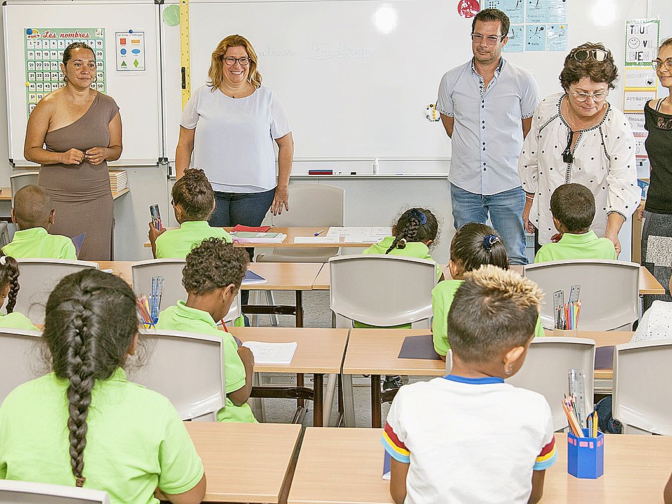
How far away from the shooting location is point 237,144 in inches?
200

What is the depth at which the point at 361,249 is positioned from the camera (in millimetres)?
6578

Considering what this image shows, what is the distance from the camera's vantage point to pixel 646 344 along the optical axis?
2616mm

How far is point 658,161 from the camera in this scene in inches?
170

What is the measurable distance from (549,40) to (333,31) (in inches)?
60.7

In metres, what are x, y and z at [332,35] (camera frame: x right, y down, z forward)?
(-0.02, -1.59, 6.73)

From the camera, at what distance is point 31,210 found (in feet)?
13.1

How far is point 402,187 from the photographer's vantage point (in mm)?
6979

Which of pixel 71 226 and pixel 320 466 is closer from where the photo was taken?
pixel 320 466

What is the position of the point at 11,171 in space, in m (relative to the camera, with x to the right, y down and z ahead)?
(-2.54, -0.62, 7.00)

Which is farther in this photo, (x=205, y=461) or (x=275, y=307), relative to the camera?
(x=275, y=307)

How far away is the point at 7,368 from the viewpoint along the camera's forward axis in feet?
8.77

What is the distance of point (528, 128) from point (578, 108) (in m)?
0.74

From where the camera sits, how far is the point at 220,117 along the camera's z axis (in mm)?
5112

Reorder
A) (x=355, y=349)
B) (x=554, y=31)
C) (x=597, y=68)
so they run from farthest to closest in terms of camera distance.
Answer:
(x=554, y=31) > (x=597, y=68) > (x=355, y=349)

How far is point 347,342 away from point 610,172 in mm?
1757

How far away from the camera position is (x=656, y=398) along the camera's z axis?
8.87ft

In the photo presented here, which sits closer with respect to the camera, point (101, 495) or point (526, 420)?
point (101, 495)

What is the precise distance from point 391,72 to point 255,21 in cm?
107

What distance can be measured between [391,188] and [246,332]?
379cm

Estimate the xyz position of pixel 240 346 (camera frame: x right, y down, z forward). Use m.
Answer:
(-0.30, 0.30, 2.88)

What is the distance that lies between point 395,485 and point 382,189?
5.15 m

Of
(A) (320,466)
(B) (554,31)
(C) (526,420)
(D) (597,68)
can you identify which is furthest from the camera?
(B) (554,31)
